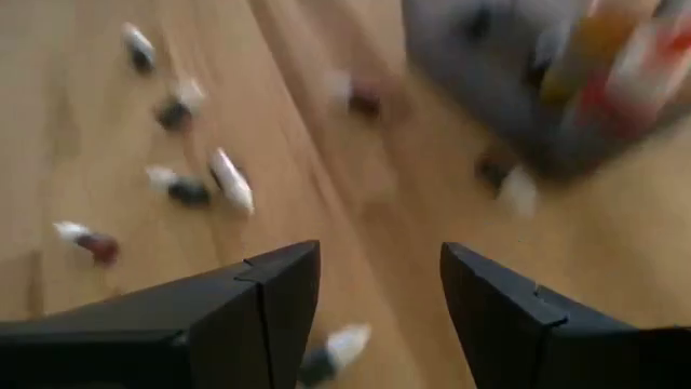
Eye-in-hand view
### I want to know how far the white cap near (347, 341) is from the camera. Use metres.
0.218 m

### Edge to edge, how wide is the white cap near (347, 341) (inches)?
0.7 in

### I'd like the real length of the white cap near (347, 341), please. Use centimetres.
2.8 cm

